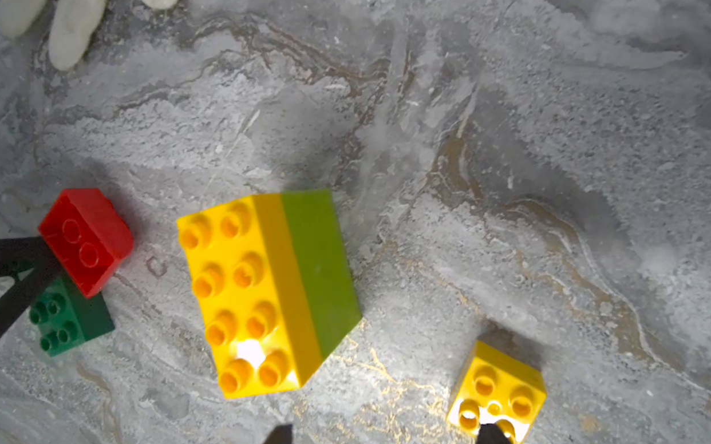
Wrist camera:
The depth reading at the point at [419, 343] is 7.4 inches.
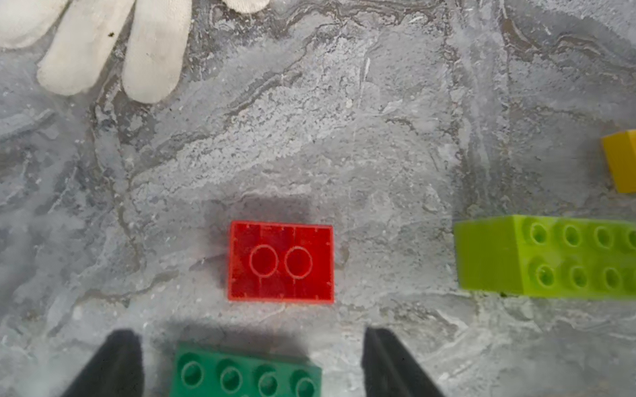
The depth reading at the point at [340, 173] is 9.8 inches.
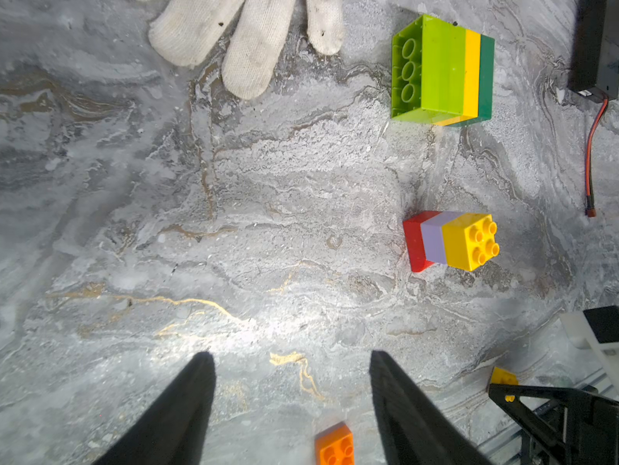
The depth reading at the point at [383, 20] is 8.4 inches.
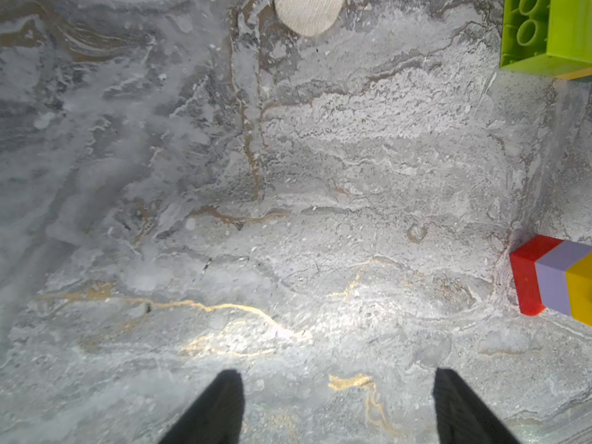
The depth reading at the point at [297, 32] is 5.7 inches.
